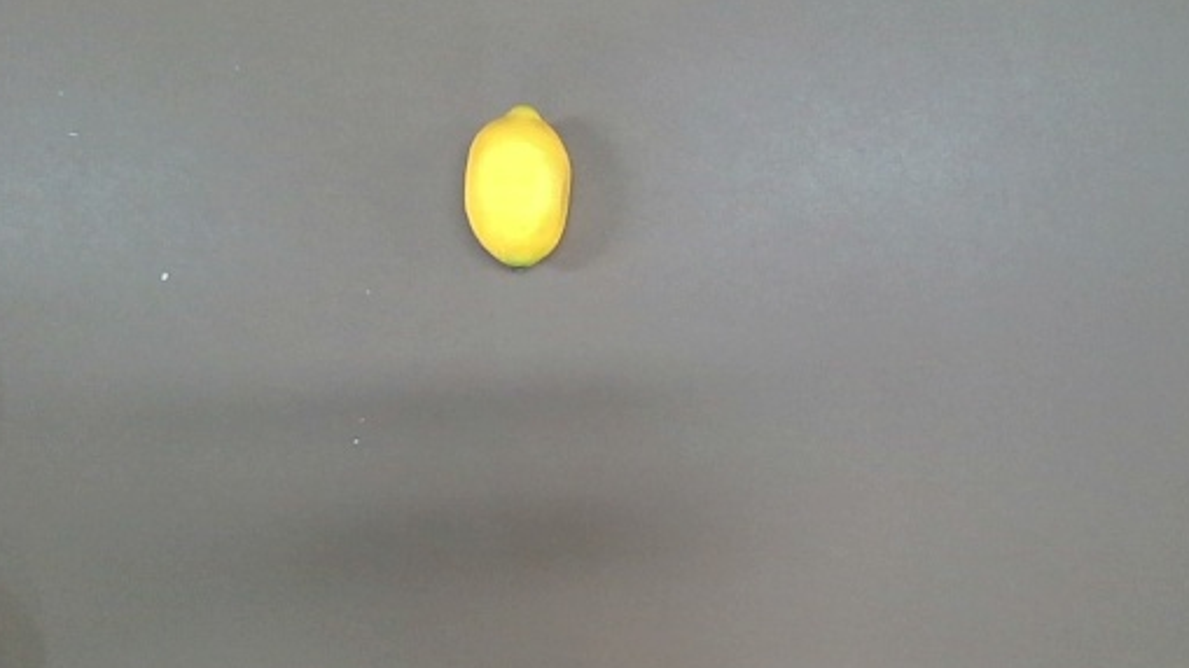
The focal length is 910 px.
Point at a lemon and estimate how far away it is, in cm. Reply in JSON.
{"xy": [517, 157], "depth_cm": 49.8}
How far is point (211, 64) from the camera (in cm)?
54.7
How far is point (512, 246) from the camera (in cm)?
51.7
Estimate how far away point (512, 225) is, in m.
0.51
